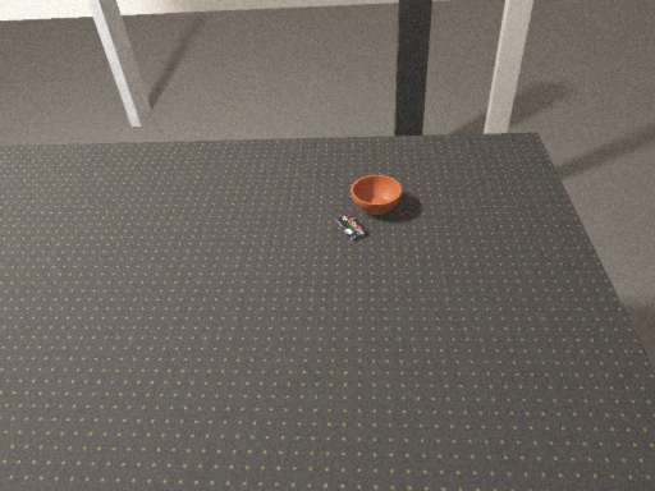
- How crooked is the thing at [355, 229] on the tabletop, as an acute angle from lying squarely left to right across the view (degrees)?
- ~62 degrees.
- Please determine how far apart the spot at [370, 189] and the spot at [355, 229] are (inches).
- ~5.3 inches.
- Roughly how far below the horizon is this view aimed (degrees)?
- ~42 degrees.
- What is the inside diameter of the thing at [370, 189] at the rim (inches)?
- ~4.1 inches.
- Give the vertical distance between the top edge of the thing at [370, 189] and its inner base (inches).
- ~1.7 inches.
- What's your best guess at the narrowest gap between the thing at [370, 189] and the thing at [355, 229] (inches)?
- ~0.9 inches.
